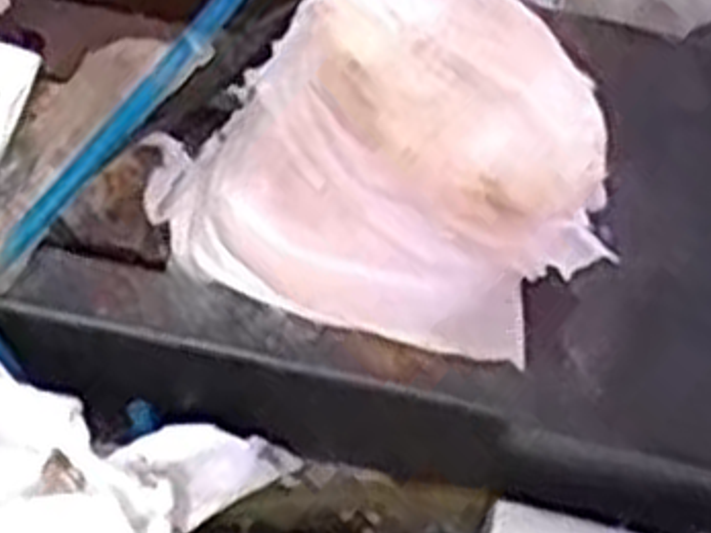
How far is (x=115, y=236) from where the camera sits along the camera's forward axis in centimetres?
44.9

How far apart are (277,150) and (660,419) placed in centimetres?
13.2

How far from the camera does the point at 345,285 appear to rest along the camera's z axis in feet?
1.357

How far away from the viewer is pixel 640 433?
44.2cm

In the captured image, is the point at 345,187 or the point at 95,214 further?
the point at 95,214

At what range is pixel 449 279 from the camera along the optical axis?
40.3 cm

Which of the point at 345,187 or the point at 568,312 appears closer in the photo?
the point at 345,187

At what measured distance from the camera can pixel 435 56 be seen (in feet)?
1.307

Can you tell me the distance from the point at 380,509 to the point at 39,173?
0.164 metres

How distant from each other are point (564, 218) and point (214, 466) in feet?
0.365

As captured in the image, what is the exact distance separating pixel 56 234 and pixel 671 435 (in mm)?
180

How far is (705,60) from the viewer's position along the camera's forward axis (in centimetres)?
47.1

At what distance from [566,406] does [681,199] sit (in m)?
0.072

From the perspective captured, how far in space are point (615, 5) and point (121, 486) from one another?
405 millimetres

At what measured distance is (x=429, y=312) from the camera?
414 millimetres

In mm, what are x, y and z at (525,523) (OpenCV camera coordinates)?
(50, 76, 475)

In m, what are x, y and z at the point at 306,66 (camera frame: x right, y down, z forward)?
(-0.012, -0.049, 0.386)

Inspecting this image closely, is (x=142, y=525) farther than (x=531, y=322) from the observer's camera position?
No

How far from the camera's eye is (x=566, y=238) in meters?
0.397

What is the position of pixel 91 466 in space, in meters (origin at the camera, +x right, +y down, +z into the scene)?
(-0.065, 0.049, 0.384)

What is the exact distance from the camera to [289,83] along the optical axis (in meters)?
0.393
